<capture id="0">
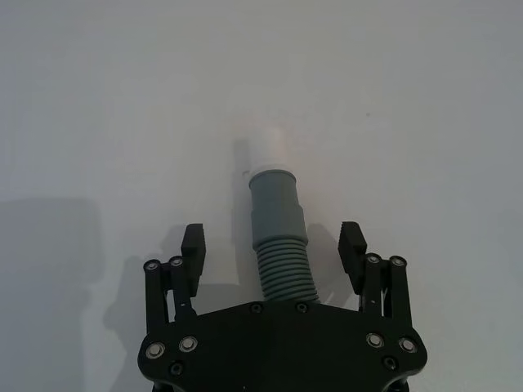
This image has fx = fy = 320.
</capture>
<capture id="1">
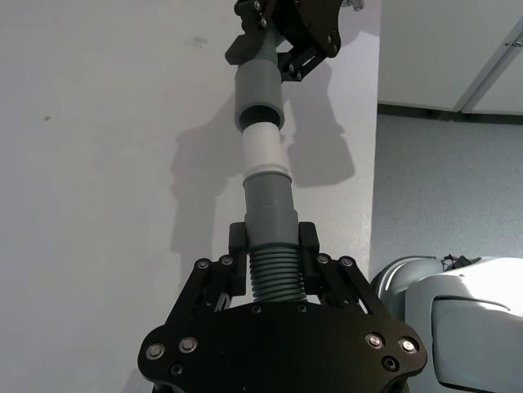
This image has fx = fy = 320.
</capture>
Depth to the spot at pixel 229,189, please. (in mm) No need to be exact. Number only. 279
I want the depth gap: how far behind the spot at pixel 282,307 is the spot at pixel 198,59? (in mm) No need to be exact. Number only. 230
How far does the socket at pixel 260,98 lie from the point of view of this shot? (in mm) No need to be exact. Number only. 193
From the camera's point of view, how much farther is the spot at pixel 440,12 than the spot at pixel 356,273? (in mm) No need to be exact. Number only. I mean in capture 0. 115
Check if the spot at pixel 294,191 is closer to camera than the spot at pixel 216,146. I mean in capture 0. Yes
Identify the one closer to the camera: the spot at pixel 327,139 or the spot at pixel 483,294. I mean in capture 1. spot at pixel 327,139
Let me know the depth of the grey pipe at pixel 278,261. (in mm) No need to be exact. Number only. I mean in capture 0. 151
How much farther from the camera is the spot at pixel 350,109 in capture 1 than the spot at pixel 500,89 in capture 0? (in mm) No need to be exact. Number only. 83
